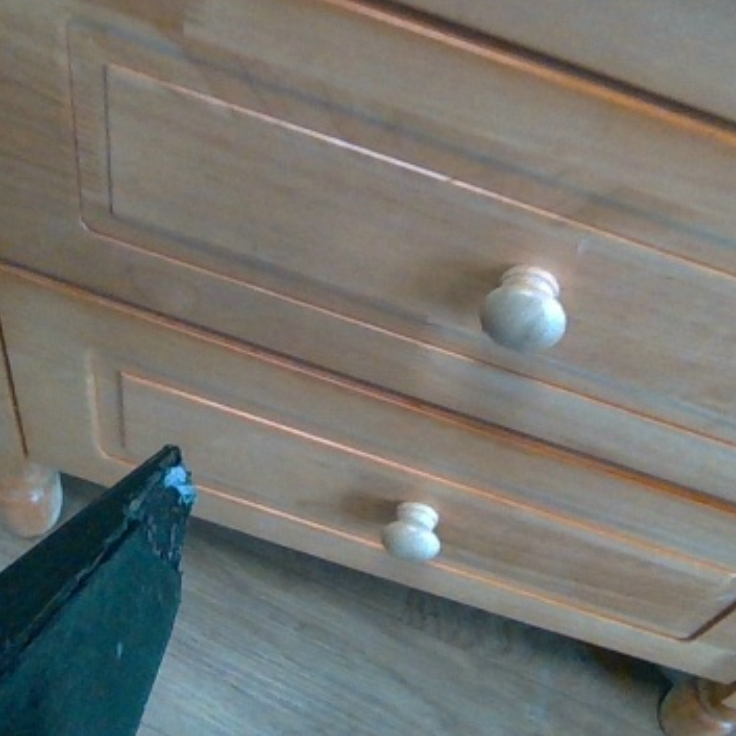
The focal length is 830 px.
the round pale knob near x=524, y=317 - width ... 2.3 centimeters.
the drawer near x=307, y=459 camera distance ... 34.9 centimeters.
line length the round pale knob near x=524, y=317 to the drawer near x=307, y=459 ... 15.2 centimeters.
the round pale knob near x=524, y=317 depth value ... 23.8 centimeters.
